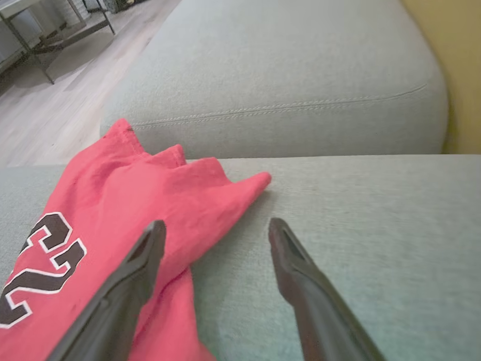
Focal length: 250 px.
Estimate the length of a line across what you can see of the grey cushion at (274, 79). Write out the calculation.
Physical size ≈ 50.4 cm
Edges: (123, 79), (441, 79)
Size in pixels = 441 - 123 = 318 px
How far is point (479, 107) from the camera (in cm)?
29.5
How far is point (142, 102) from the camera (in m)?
0.426
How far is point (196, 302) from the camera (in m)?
0.164
